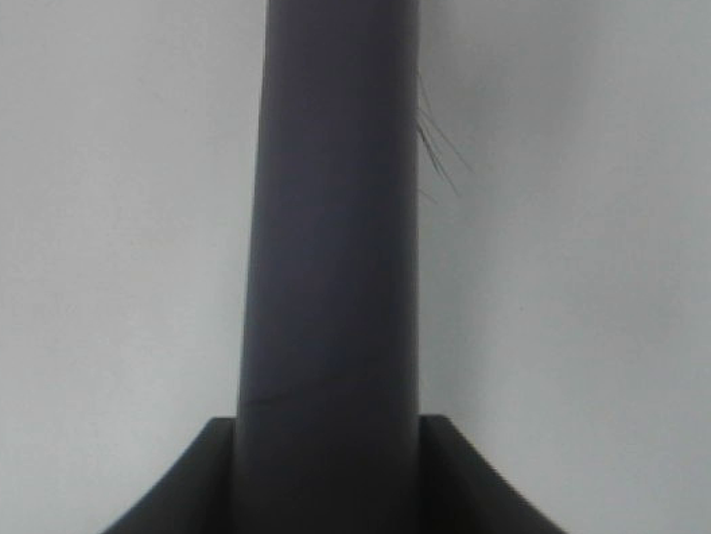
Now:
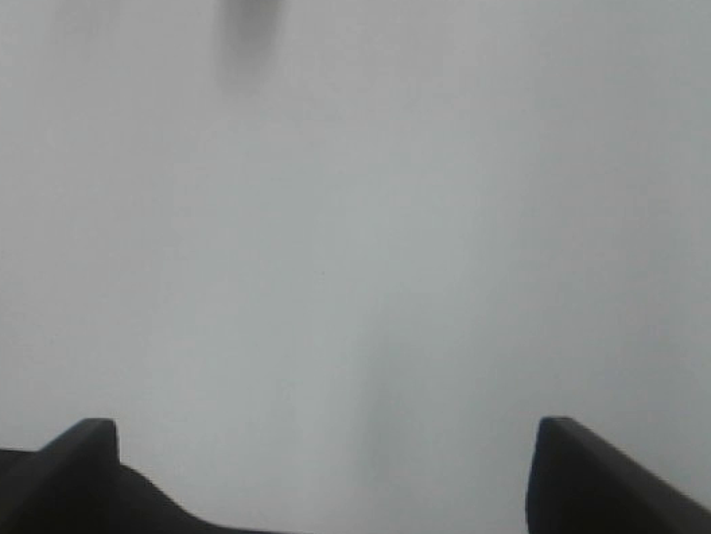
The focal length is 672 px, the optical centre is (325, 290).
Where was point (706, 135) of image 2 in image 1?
out of view
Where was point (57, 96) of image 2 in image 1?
[124, 414]
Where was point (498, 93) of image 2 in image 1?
[680, 383]
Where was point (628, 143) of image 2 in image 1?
out of view
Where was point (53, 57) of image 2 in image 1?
[110, 361]
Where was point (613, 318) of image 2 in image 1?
out of view
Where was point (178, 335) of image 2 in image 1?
out of view
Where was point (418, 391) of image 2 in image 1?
out of view
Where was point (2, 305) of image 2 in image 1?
out of view
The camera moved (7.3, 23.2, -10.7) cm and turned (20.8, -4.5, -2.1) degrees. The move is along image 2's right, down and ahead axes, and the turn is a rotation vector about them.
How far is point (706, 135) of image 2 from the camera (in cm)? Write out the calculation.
In image 1: out of view, so can't triangulate
Depth by eye ≈ 32.9 cm
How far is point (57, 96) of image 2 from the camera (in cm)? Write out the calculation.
In image 1: (124, 414)
Lens distortion: small
Corrected for the turn = (124, 414) rotated by (-20.8, 4.5, 2.1) degrees = (146, 683)
Disparity in y = 683 − 96 = 587 px
Pixels from centre = 683 − 290 = 393 px
Depth = (focal length × move down − pixels from centre × move ahead) ÷ disparity = (672 × 23.2 − 393 × (-10.7)) ÷ 587 = (15590.4 − (-4205.1)) ÷ 587 = 19795.5 ÷ 587 = 33.7 cm
